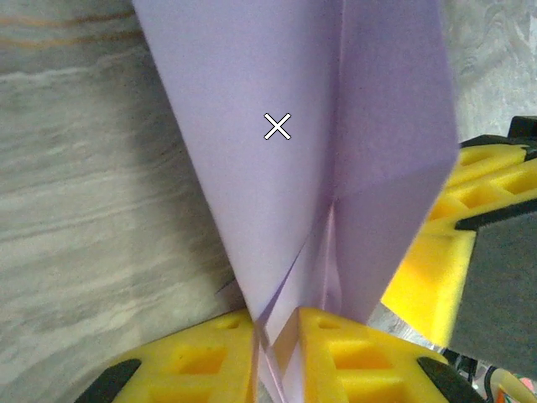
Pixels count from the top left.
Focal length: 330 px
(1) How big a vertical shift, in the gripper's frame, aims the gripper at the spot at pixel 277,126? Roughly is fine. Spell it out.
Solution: Up: five centimetres
